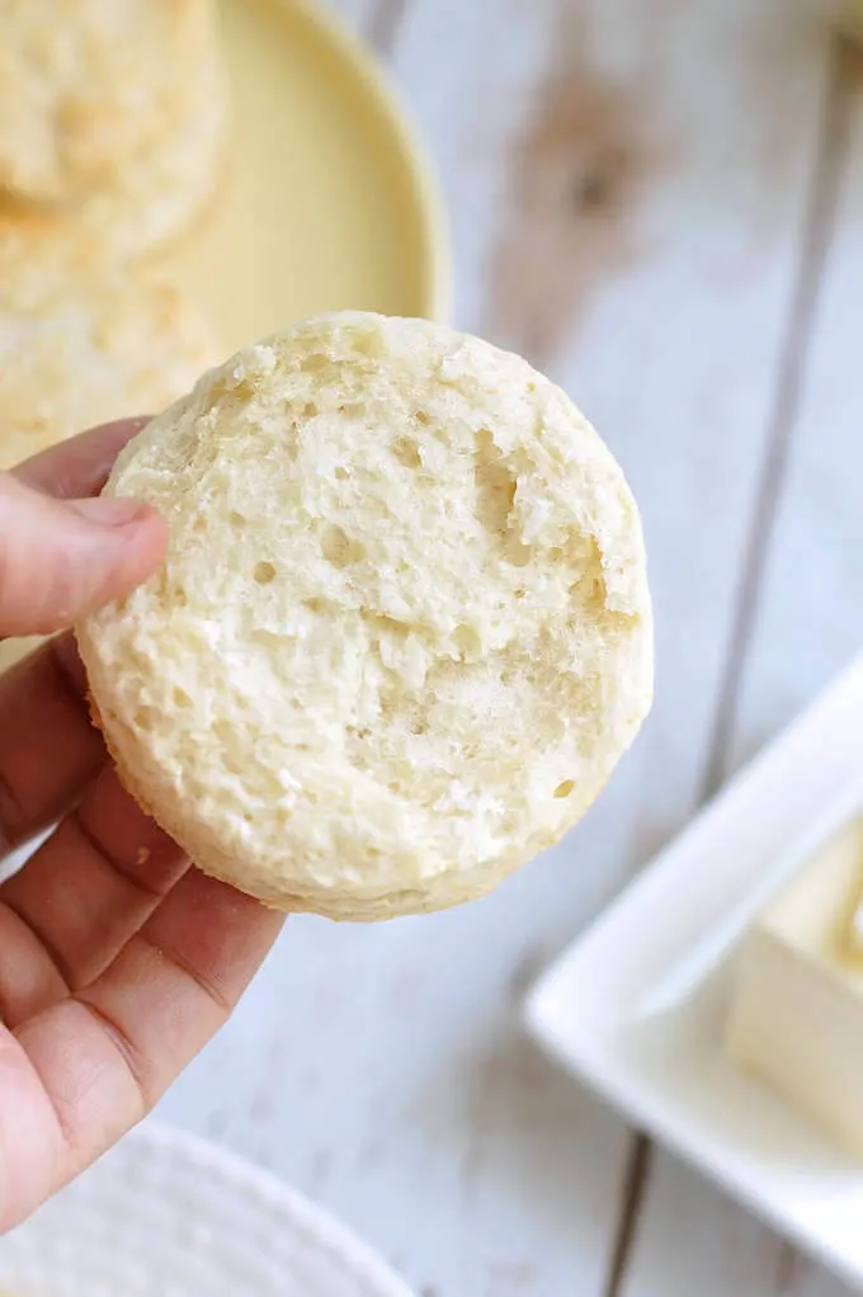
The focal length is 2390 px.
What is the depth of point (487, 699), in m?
0.280
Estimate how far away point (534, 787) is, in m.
0.275
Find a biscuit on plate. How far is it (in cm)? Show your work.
Location: (375, 619)
Endpoints: (322, 909), (425, 322)
Span in the image = √((425 - 322)² + (909 - 322)²) = 596 px
Physical span ≈ 6.9 cm
Distance = focal length × physical span / span in the image = 2390 × 6.9 / 596 = 27.7 cm
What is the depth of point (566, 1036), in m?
0.357
